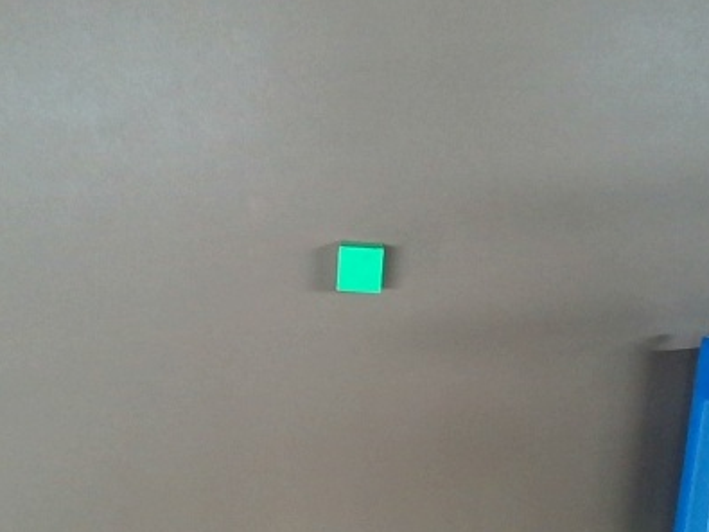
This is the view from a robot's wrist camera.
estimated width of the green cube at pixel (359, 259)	3.5 centimeters
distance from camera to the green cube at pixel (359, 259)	54.5 centimeters
